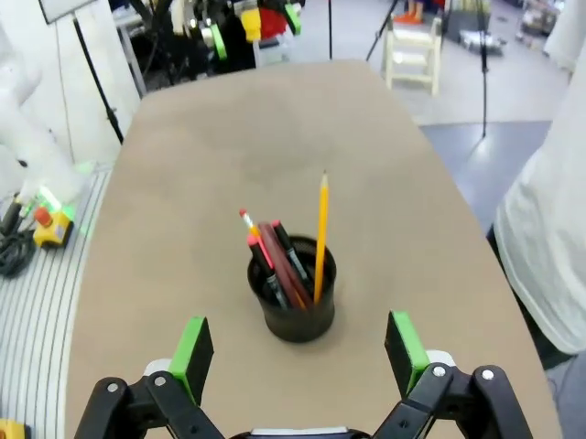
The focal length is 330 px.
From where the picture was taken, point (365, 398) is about 12.3 in away.
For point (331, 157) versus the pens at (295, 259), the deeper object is point (331, 157).
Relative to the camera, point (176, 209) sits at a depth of 20.0 in.
